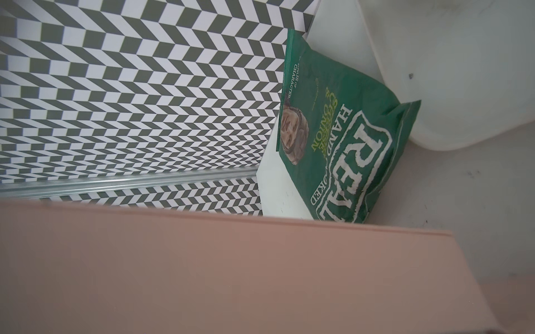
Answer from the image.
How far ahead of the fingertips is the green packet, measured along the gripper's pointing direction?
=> Approximately 123 mm
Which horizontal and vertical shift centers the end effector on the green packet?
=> Right: 64 mm and up: 47 mm
